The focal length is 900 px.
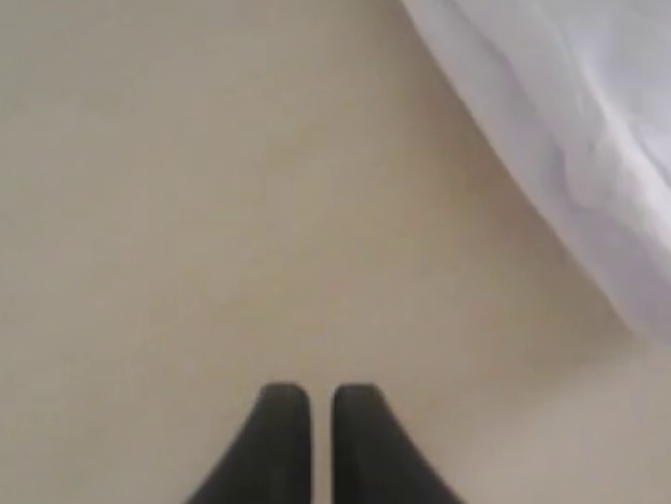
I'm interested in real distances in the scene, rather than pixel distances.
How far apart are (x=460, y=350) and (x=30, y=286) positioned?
5.77 inches

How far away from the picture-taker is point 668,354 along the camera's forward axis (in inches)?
13.05

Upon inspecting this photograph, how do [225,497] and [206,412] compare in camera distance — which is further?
[206,412]

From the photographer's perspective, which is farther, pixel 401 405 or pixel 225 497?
pixel 401 405

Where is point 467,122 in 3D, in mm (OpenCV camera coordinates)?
(47, -46, 327)

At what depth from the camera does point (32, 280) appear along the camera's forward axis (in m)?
0.292

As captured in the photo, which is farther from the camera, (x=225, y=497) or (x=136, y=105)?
(x=136, y=105)

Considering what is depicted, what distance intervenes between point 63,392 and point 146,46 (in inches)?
4.66

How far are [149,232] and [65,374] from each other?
0.175 feet

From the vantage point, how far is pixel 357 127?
0.319m

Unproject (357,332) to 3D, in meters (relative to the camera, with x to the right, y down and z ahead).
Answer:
(0.008, 0.028, 0.310)

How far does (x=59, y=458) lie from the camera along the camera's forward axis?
28.6 cm

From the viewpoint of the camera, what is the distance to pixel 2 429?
0.284 metres

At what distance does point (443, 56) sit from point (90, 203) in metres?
0.134

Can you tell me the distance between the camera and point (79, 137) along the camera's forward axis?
0.985 feet

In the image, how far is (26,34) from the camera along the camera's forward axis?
30.1 cm

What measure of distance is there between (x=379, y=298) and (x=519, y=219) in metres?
0.059

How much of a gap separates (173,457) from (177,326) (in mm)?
43

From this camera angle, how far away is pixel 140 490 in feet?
0.951

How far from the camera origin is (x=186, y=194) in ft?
1.000

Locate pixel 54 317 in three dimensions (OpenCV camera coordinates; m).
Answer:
(-0.091, 0.021, 0.291)
